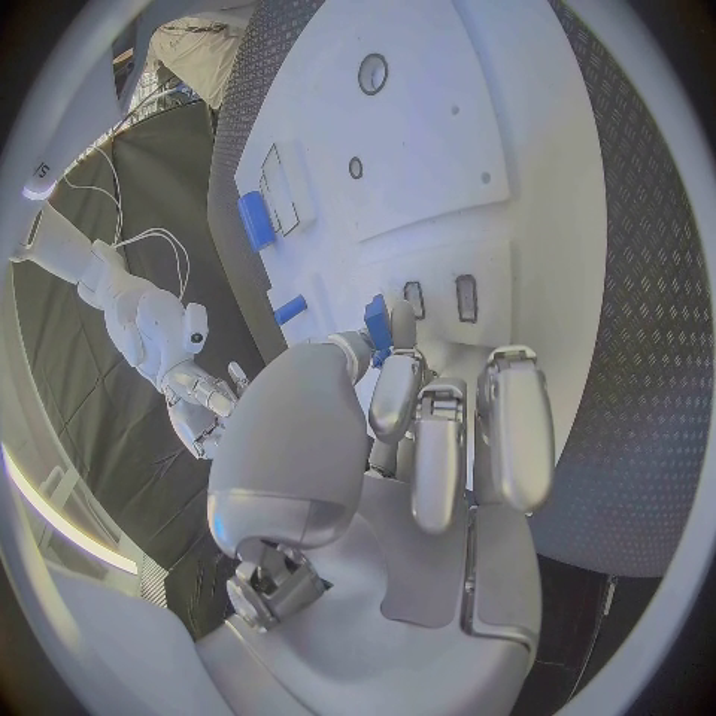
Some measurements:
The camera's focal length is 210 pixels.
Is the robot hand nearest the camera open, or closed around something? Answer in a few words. Closed around something
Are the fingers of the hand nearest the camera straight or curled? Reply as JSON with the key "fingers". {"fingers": "curled"}
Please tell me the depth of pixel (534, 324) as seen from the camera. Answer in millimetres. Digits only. 89
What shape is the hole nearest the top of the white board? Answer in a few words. Round
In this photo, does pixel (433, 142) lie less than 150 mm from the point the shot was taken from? Yes
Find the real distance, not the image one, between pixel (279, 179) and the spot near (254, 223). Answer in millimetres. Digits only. 80
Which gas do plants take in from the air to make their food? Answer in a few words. Carbon dioxide
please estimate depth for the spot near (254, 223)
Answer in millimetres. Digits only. 207
